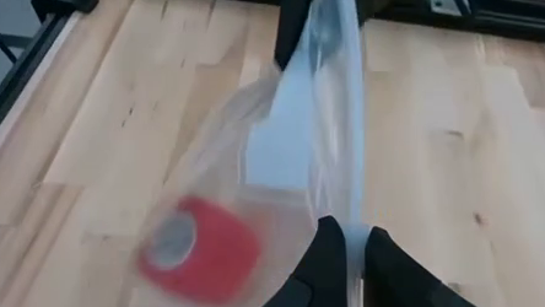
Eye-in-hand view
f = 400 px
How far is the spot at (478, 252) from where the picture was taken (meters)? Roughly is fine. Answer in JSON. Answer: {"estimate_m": 0.29}
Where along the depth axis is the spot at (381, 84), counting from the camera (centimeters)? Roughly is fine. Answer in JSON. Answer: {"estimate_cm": 40}
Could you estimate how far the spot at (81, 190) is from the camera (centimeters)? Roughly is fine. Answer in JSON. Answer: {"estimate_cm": 31}
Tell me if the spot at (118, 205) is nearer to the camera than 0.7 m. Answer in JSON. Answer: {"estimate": true}
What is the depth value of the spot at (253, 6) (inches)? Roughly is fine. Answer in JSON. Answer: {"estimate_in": 18}
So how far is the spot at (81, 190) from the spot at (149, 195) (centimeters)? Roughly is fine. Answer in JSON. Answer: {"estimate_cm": 5}
